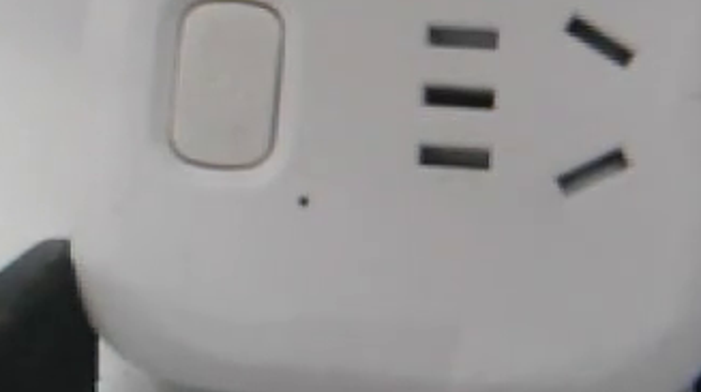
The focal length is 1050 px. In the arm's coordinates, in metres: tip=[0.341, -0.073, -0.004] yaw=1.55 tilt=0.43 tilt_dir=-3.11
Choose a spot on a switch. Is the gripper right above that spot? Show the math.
Switch: at (232, 37)
Where the gripper would land: (407, 355)
Offset right in the image ≈ -0.019 m
Offset up in the image ≈ 0.036 m
Image right, in the arm's axes = (cos(yaw), sin(yaw)) = (cos(1.55), sin(1.55)) = (0.021, 1.000)
Image up, in the arm's axes = (-sin(yaw), cos(yaw)) = (-1.000, 0.021)
Move = offset right * image right + offset up * image up = -0.019 * (0.021, 1.000) + 0.036 * (-1.000, 0.021) = (-0.036, -0.018) m
Goal = tip + move = (0.341, -0.073) + (-0.036, -0.018) = (0.305, -0.091) m
Length of the move = sqrt((-0.036)^2 + (-0.018)^2) = 0.040 m
Lined up (within 0.02 m)? 0.040 >= 0.02, so no
